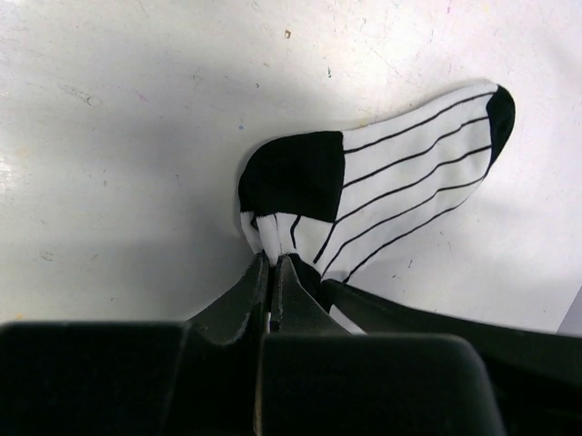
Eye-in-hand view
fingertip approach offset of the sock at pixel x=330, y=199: 1.5 in
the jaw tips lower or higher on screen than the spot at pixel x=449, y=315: Higher
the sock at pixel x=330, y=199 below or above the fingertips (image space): Above
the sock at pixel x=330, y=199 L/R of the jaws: Right
